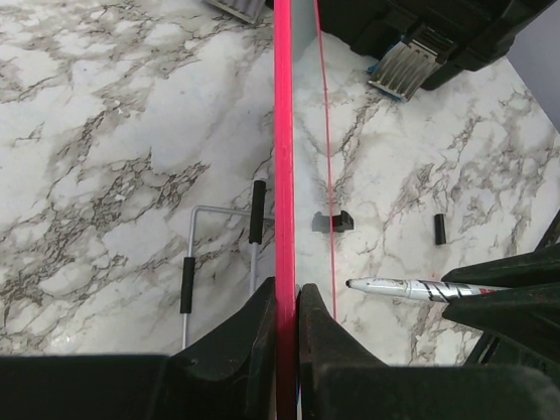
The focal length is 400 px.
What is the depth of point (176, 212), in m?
0.38
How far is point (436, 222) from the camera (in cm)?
51.7
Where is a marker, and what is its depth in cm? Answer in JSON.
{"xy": [415, 289], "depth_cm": 19.2}
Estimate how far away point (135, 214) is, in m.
0.36
